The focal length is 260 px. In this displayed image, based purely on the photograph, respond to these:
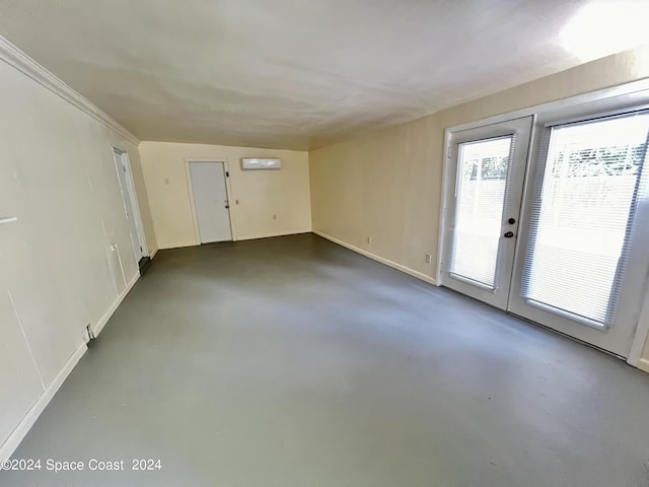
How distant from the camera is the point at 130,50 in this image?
1617mm

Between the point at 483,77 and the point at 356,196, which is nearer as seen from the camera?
the point at 483,77

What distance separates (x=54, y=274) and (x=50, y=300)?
0.19 meters

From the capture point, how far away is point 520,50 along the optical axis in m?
1.69

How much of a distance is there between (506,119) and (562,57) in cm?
61

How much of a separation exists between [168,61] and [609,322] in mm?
3670

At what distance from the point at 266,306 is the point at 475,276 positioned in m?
2.34

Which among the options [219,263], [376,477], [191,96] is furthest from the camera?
[219,263]

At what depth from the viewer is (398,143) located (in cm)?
369

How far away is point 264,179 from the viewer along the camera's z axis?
633 cm

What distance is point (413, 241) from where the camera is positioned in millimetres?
3670

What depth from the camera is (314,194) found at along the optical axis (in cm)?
667

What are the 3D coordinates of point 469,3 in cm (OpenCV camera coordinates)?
(70, -115, 125)

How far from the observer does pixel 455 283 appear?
10.2ft

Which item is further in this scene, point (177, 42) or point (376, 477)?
point (177, 42)

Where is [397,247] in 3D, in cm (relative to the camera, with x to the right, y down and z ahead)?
(111, 5, 399)

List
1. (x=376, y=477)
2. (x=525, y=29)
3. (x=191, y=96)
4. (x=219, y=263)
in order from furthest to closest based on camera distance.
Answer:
(x=219, y=263), (x=191, y=96), (x=525, y=29), (x=376, y=477)

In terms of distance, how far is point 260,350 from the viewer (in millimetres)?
2102

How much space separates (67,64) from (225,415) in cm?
258

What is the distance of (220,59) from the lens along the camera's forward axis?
1.77 meters

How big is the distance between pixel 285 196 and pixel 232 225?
59.1 inches

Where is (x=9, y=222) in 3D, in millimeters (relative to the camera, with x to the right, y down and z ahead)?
(-1802, -119, 1484)
